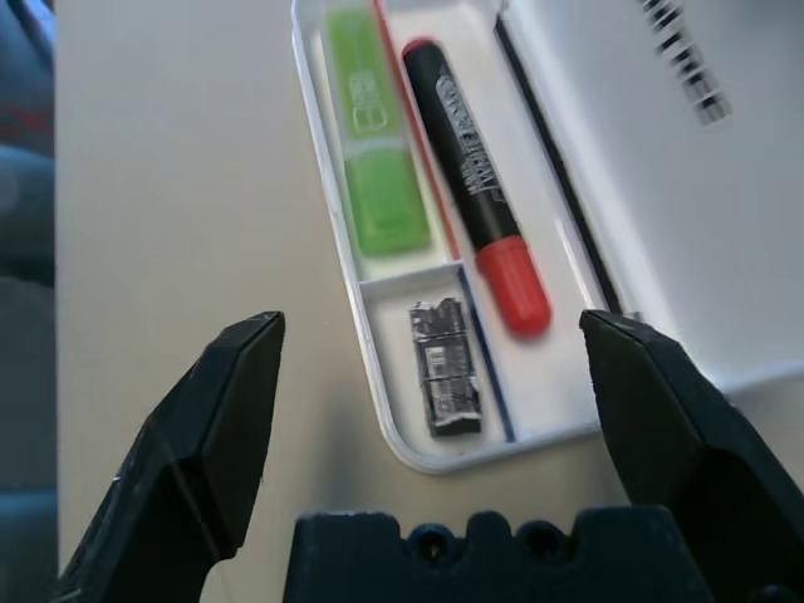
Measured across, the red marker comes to 1.6 centimetres.
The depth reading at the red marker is 16.5 centimetres.
